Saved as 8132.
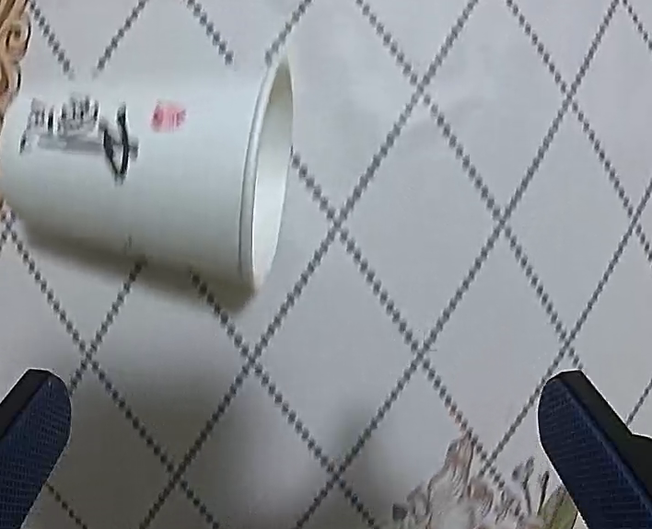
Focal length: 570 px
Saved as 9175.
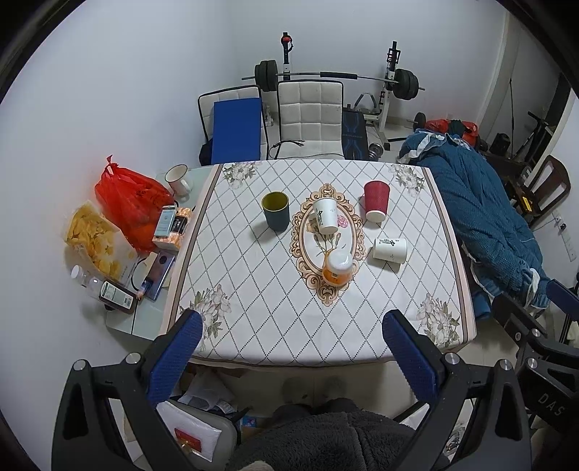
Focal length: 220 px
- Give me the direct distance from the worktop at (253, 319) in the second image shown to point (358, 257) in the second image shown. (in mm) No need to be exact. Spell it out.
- three hundred thirty millimetres
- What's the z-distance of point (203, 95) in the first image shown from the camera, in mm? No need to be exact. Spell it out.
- one hundred fifty-three millimetres
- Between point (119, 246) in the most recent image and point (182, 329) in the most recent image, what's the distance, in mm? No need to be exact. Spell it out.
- six hundred seventy-seven millimetres
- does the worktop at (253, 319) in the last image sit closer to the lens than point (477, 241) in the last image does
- yes
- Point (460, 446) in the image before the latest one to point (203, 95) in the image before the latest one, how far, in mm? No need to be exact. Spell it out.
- one hundred eighty-one millimetres
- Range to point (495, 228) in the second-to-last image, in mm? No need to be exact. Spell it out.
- two hundred twenty-nine millimetres
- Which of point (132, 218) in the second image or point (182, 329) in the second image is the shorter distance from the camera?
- point (182, 329) in the second image
